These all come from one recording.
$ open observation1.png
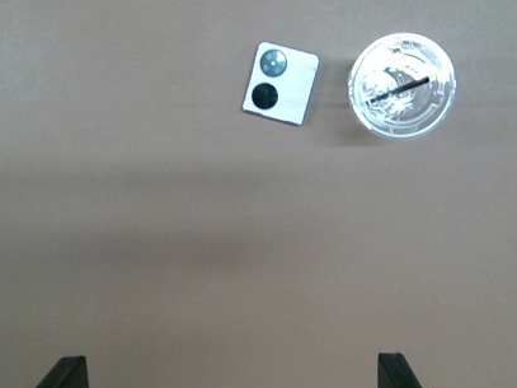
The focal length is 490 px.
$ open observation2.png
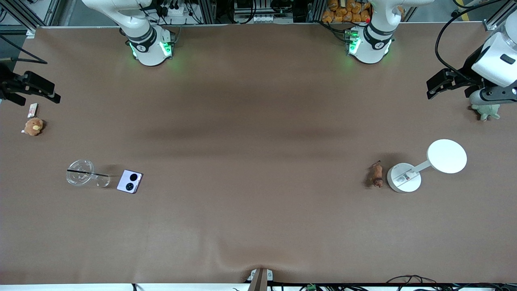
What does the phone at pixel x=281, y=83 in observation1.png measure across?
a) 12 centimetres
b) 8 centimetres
b

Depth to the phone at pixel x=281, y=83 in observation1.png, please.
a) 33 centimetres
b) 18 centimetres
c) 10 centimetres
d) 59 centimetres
d

